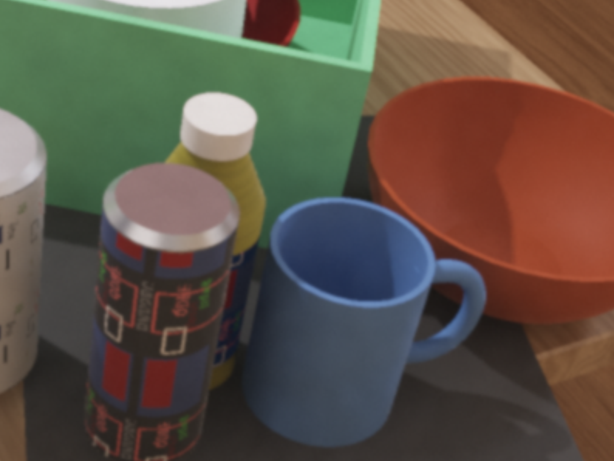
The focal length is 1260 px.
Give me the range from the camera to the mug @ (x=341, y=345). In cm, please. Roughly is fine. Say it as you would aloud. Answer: Fifty-four centimetres.
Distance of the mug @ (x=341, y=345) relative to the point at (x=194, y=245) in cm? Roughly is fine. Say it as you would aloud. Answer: Ten centimetres.
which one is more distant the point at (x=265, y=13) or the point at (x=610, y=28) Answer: The point at (x=610, y=28).
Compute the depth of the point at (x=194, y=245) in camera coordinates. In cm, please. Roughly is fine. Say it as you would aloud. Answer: Forty-seven centimetres.
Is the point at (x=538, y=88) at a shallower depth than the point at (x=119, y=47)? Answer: No.
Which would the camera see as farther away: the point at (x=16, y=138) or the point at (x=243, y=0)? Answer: The point at (x=243, y=0).
